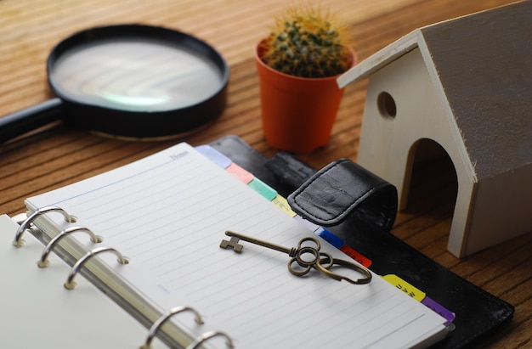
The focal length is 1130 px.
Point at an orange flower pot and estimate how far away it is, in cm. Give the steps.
Pixel: (297, 108)
Opposite edges: (255, 49), (325, 144)
Size in the image = sqrt((325 - 255)^2 + (144 - 49)^2) = 118 px
Real size ≈ 6.2 cm
Distance from the camera = focal length * real size / size in the image = 1130 * 6.2 / 118 = 59.4 cm
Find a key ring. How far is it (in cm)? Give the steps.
Pixel: (342, 263)
Opposite edges: (317, 261), (370, 278)
Size in the image = sqrt((370 - 317)^2 + (278 - 261)^2) = 56 px
Real size ≈ 2.4 cm
Distance from the camera = focal length * real size / size in the image = 1130 * 2.4 / 56 = 48.4 cm
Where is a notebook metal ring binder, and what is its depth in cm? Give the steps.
Pixel: (62, 235)
Opposite edges: (37, 262), (91, 230)
Size in the image = sqrt((91 - 37)^2 + (262 - 230)^2) = 63 px
Real size ≈ 2.6 cm
Distance from the camera = focal length * real size / size in the image = 1130 * 2.6 / 63 = 46.6 cm
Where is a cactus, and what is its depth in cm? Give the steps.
Pixel: (307, 44)
Opposite edges: (263, 41), (347, 48)
Size in the image = sqrt((347 - 263)^2 + (48 - 41)^2) = 84 px
Real size ≈ 4.3 cm
Distance from the camera = focal length * real size / size in the image = 1130 * 4.3 / 84 = 57.8 cm
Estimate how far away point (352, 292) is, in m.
0.471
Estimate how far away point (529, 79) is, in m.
0.517
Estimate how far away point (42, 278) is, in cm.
46.5
